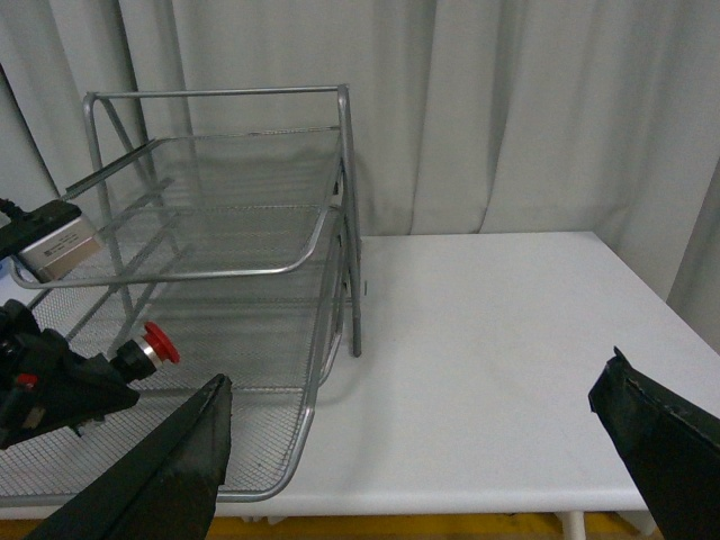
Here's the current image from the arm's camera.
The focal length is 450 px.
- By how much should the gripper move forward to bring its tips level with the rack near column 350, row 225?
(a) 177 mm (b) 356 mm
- b
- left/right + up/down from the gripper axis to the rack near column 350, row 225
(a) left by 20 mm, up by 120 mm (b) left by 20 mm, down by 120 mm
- b
